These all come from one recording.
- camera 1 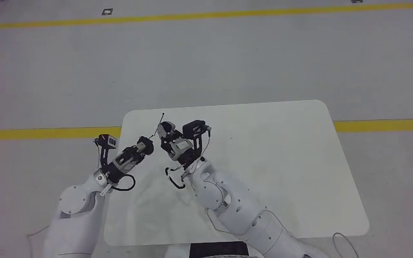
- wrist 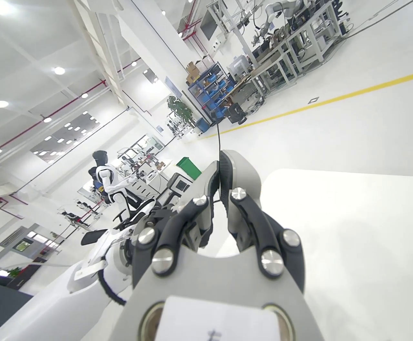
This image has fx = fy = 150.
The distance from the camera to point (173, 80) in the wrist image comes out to 4.5 meters.
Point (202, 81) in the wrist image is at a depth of 4.5 meters.
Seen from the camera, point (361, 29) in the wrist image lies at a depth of 2.8 meters.
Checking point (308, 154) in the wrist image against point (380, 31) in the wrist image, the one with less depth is point (308, 154) in the wrist image.
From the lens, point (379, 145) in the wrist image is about 1.0 meters away.
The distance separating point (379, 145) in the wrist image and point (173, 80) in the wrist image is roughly 4.9 meters.
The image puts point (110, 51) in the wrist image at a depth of 5.4 meters.
